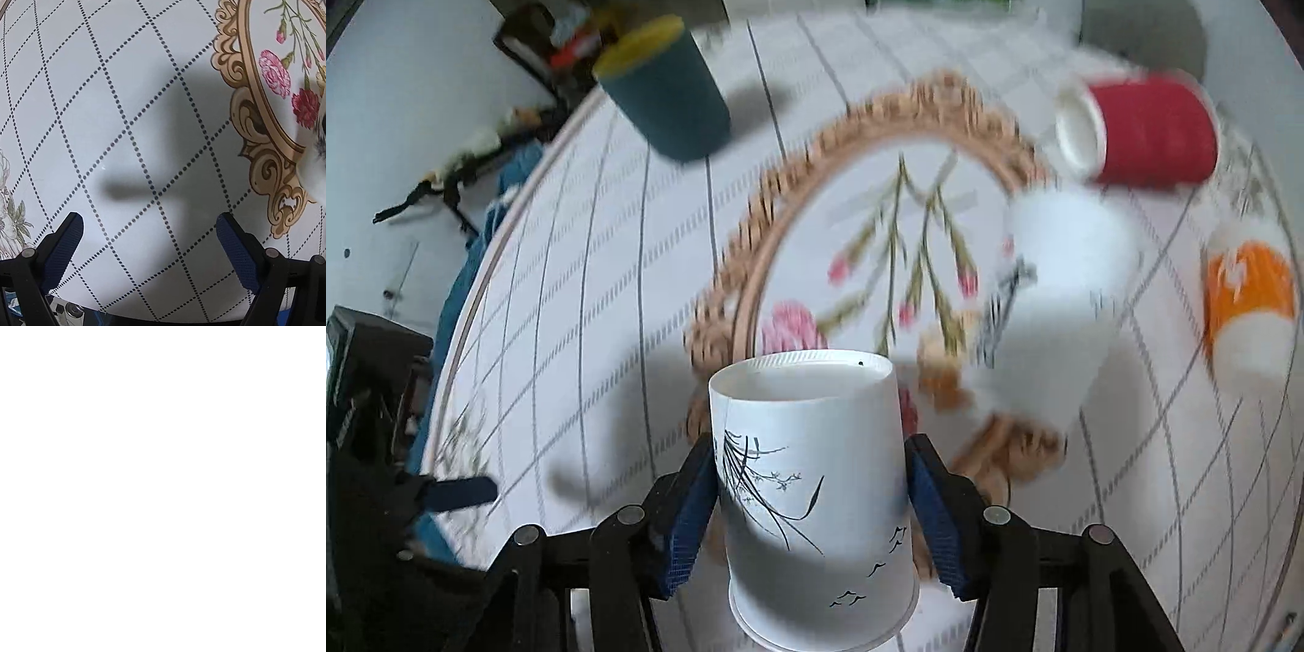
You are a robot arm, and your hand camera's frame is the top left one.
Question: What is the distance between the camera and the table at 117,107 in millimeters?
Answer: 188 mm.

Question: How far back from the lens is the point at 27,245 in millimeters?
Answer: 208 mm.

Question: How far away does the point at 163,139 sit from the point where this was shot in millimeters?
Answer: 192 mm.

